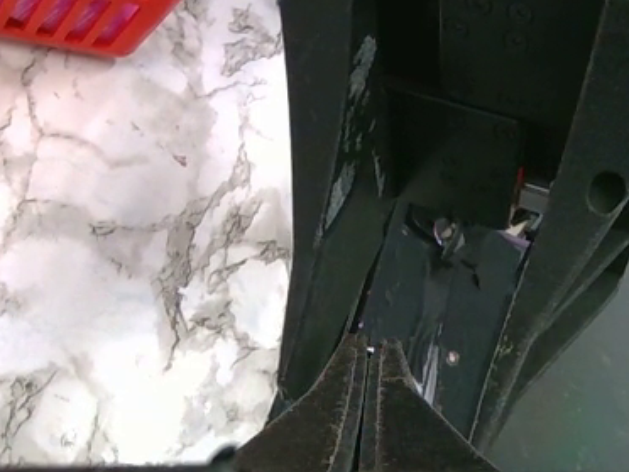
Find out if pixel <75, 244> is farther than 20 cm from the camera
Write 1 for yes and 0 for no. 1
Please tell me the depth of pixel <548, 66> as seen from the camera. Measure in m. 0.153 m
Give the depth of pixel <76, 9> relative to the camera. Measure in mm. 350 mm
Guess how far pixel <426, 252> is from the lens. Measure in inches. 19.2 in
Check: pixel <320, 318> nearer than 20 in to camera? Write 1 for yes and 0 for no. 1
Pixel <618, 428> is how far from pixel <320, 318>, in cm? 44.8 cm
